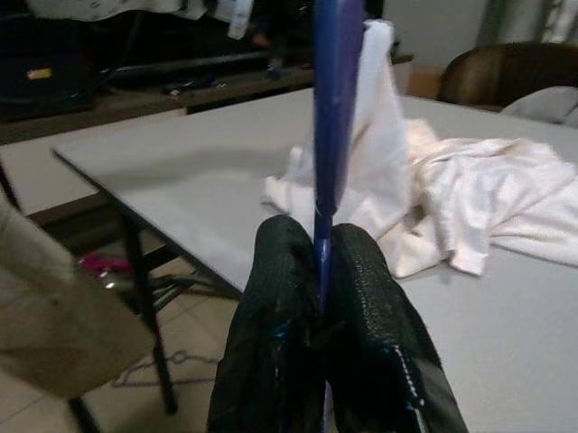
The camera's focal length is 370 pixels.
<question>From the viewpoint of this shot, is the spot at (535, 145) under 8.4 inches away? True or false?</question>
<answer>false</answer>
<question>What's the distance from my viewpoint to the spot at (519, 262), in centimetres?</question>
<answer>31.4 centimetres</answer>
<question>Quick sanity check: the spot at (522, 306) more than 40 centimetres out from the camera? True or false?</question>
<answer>false</answer>
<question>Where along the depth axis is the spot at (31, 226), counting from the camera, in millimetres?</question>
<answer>446 millimetres</answer>
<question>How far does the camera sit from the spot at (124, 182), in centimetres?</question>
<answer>45.7 centimetres</answer>
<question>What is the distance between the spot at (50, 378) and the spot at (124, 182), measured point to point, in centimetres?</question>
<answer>33.6 centimetres</answer>
